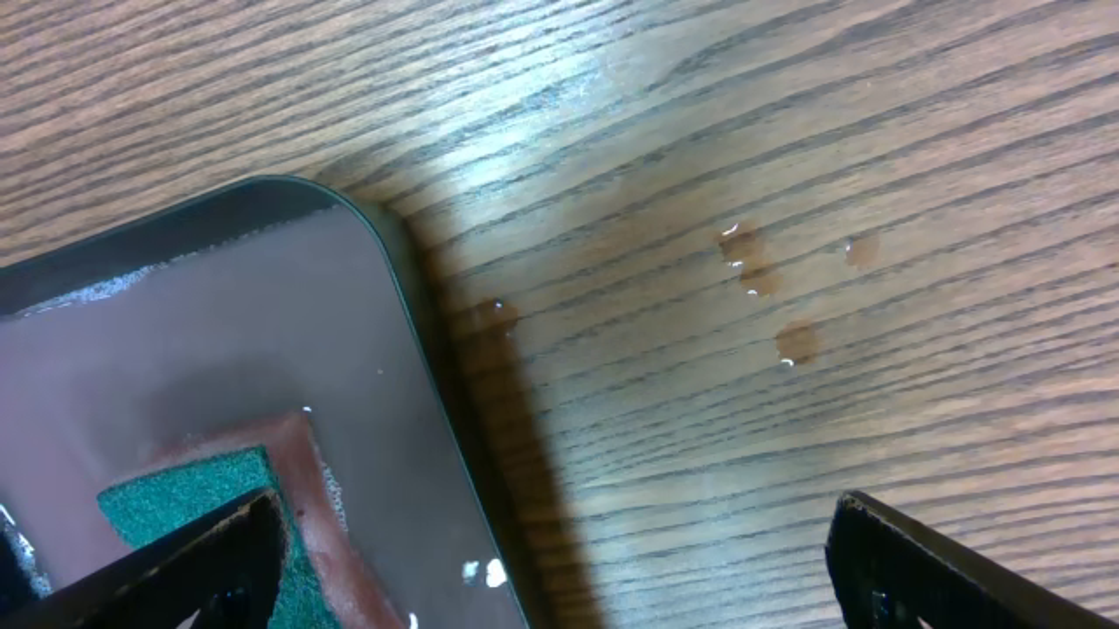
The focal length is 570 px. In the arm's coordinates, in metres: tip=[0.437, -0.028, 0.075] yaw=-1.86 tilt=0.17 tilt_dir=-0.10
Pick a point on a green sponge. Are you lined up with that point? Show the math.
Green sponge: pixel (165, 498)
Going straight down, the gripper lands at: (564, 360)
Gap right in the picture ≈ -0.124 m
Gap up in the picture ≈ -0.043 m
Picture right, in the arm's axes = (cos(yaw), sin(yaw)) = (cos(-1.86), sin(-1.86)) = (-0.285, -0.958)
Picture up, in the arm's axes = (-sin(yaw), cos(yaw)) = (0.958, -0.285)
Move = gap right × picture right + gap up × picture up = -0.124 × (-0.285, -0.958) + (-0.043) × (0.958, -0.285) = (-0.006, 0.131) m
Target = tip + move = (0.437, -0.028) + (-0.006, 0.131) = (0.431, 0.103) m
Distance to move = √((-0.006)² + 0.131²) = 0.131 m
Lined up (within 0.02 m)? 0.131 ≥ 0.02, so no
